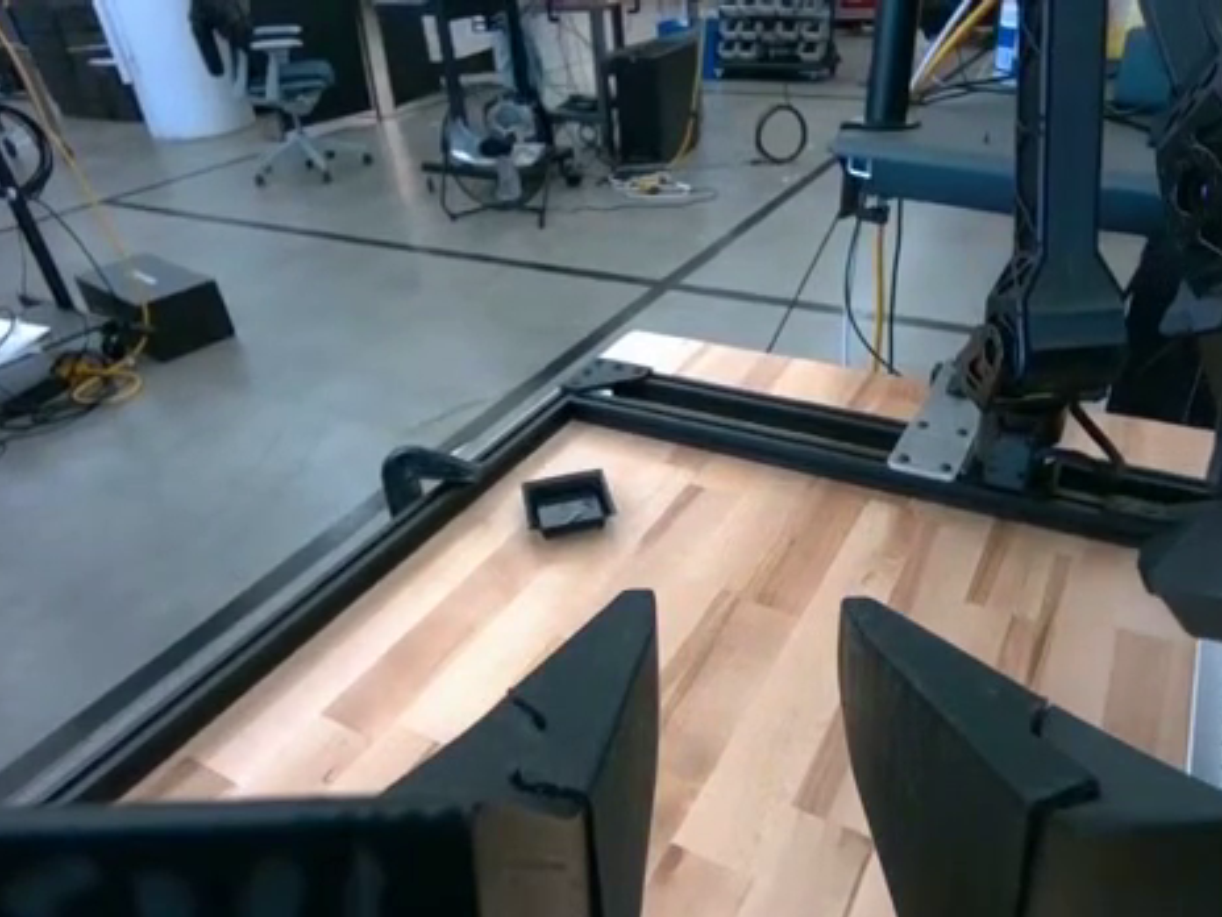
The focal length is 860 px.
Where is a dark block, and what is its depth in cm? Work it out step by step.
Position in the image: (154, 285)
Opposite edges: (118, 320), (213, 282)
Span in pixels = √((213 − 118)² + (320 − 282)²) = 102 px
Real span ≈ 32.4 cm
Depth = focal length × real span ÷ span in pixels = 860 × 32.4 ÷ 102 = 273.2 cm
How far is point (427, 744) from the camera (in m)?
0.463
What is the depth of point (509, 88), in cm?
411.7
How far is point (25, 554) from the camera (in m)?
2.059
